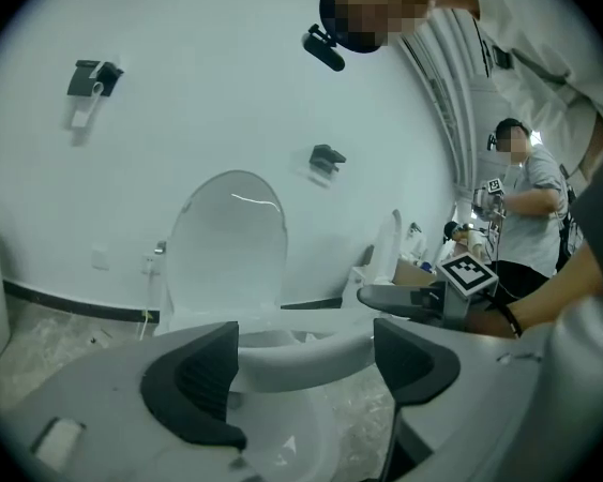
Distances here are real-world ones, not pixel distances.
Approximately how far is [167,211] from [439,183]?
3.256m

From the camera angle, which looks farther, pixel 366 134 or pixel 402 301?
pixel 366 134

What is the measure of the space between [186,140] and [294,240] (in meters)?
0.708

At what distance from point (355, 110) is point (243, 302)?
1.183m

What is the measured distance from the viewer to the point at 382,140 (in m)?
1.033

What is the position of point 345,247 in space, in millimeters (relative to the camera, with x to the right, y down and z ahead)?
(335, 54, 1208)

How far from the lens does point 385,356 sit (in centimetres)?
7.0

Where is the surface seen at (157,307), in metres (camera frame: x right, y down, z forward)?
(-0.709, 0.337, 0.613)

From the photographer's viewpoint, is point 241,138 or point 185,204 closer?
point 185,204

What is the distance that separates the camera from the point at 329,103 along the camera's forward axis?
717 millimetres

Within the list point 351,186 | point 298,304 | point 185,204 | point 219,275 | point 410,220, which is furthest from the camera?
point 410,220

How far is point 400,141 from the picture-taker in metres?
1.151

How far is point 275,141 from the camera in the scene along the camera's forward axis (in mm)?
669

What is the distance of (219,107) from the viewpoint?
49.1cm

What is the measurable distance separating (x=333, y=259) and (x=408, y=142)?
52.30 inches

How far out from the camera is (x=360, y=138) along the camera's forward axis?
0.917 m

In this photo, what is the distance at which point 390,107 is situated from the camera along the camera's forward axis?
0.956 m

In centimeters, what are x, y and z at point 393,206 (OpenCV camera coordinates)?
(88.2, -33.1, 140.7)

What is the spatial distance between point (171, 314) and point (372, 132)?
1410 mm

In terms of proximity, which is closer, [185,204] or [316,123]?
[185,204]

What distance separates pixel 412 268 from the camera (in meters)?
1.067

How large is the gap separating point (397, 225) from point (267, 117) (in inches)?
42.39

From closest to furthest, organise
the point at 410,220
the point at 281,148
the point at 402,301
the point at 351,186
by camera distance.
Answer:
the point at 402,301 → the point at 281,148 → the point at 351,186 → the point at 410,220
